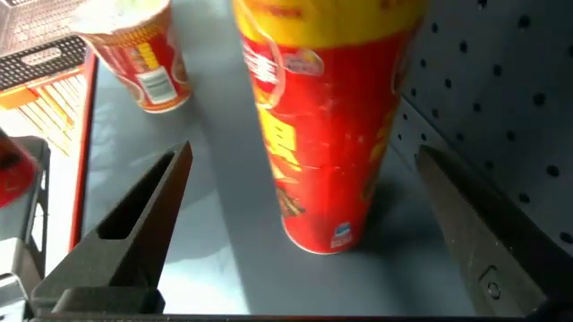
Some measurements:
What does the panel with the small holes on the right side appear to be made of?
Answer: Painted metal, apparently.
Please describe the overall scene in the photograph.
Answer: A tall red and yellow cylindrical container stands on a grey surface between the two dark jaws of a gripper. A shorter container in similar colours stands farther back on the left, near a basket-like item and some orange and red structures at the edge. A grey panel with rows of small holes rises along the right side.
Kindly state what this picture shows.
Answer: The picture shows a gripper with its open jaws on either side of a red and yellow cylindrical container on a grey shelf-like surface, with a smaller container in the background.
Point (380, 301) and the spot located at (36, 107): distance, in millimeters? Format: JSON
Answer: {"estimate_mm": 850}
